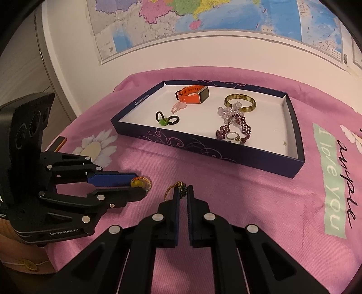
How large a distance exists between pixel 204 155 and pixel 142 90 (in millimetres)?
344

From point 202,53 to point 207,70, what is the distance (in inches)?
2.20

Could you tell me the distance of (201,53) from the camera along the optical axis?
30.8cm

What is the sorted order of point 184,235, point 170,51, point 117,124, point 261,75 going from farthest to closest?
point 170,51, point 261,75, point 117,124, point 184,235

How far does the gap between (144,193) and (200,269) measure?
9.6 centimetres

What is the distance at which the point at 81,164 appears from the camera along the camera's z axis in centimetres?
13.7

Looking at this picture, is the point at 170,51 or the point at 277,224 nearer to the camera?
the point at 277,224

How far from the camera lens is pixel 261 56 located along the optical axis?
233mm

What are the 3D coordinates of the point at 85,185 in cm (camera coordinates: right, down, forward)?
(-14.8, 4.4, 17.0)

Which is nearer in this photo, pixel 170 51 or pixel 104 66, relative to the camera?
pixel 170 51

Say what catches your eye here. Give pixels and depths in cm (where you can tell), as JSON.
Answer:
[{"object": "gold chain", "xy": [182, 189]}, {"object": "amber bangle", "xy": [249, 108]}, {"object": "orange watch band", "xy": [192, 93]}, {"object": "dark blue tray", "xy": [226, 156], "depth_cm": 15.3}, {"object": "garnet bead bracelet", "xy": [236, 127]}, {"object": "yellow bead charm", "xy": [136, 183], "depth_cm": 14.8}]

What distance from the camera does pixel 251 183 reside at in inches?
5.24

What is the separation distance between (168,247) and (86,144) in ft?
0.91

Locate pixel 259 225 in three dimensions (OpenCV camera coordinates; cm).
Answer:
(7.2, 6.4, 10.3)

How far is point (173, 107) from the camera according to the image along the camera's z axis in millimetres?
268

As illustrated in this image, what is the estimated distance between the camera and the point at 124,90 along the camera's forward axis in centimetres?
46.2

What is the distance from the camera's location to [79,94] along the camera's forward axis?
2.665ft

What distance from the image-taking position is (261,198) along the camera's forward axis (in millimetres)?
120
